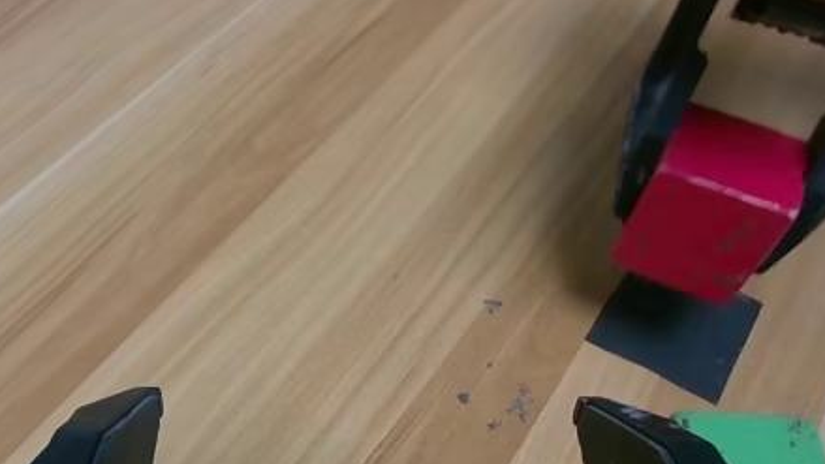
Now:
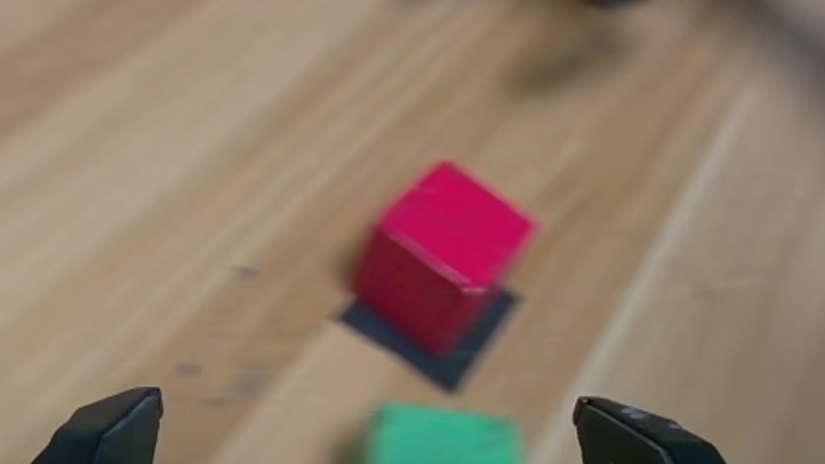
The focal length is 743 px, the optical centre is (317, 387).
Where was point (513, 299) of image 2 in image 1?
[755, 305]
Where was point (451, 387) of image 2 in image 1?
[713, 394]
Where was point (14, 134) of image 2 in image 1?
[265, 201]
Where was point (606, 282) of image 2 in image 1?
out of view
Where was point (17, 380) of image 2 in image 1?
[314, 418]
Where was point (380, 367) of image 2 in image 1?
[639, 381]
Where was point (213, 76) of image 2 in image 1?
[426, 127]
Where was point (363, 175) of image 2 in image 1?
[584, 202]
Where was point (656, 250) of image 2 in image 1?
out of view
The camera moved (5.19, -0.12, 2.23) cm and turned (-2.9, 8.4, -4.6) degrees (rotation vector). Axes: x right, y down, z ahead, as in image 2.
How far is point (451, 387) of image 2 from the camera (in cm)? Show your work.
In image 1: (713, 394)
Lens distortion: small
Corrected for the turn = (713, 394) rotated by (2.9, -8.4, 4.6) degrees = (582, 383)
Parallax in x = 582 - 451 = 131 px
Pixels from centre = 582 - 317 = 265 px
Depth = (focal length × move right - pixels from centre × move ahead) / parallax = (743 × 5.19 - 265 × 2.23) / 131 = (3856.17 - 590.95) / 131 = 3265.22 / 131 = 24.9 cm
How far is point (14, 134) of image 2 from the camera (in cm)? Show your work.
In image 1: (265, 201)
Lens distortion: small
Corrected for the turn = (265, 201) rotated by (2.9, -8.4, 4.6) degrees = (169, 148)
Parallax in x = 169 - 14 = 155 px
Pixels from centre = 169 - 317 = -148 px
Depth = (focal length × move right - pixels from centre × move ahead) / parallax = (743 × 5.19 - (-148) × 2.23) / 155 = (3856.17 - (-330.04)) / 155 = 4186.21 / 155 = 27.0 cm
